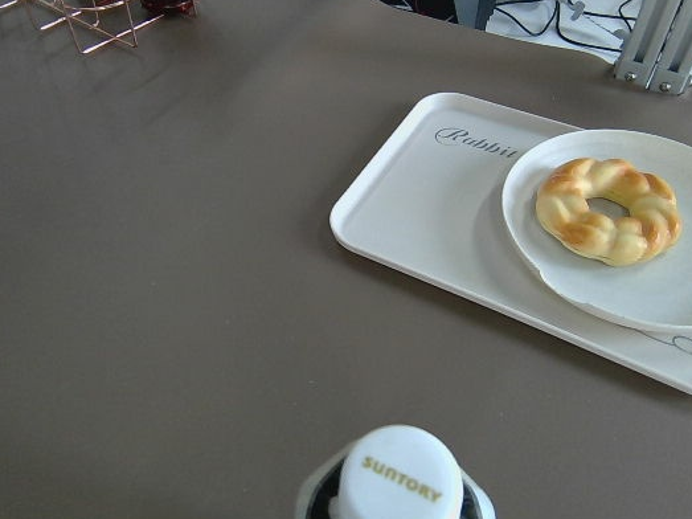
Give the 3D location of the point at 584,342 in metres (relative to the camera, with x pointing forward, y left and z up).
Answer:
(0.407, -0.156, -0.054)

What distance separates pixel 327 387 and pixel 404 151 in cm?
24.1

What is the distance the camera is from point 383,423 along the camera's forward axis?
385mm

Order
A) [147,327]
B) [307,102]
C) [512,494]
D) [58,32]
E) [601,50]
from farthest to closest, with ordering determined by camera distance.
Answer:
[601,50]
[58,32]
[307,102]
[147,327]
[512,494]

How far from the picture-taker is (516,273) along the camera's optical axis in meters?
0.46

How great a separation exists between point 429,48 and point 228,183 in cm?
28.5

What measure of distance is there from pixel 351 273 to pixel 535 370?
0.476 ft

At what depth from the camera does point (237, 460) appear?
0.37 metres

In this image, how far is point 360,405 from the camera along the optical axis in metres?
0.39

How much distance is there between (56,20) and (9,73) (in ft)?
0.36

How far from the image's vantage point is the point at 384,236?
0.48 meters

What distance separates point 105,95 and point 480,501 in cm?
57.2

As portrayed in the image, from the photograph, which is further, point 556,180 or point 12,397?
point 556,180

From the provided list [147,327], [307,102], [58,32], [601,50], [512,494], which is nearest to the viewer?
[512,494]

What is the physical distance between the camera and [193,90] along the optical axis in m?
0.61

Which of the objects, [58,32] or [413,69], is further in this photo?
[58,32]

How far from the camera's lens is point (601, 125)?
56.8 cm

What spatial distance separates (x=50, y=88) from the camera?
2.043 feet

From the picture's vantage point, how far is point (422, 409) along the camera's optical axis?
389mm

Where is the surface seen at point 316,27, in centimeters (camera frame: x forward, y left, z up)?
(69.2, 3.3, 26.6)

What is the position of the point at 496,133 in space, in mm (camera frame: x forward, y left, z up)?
(562, -138, 116)

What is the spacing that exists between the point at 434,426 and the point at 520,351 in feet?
0.27

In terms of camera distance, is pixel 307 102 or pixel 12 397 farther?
pixel 307 102
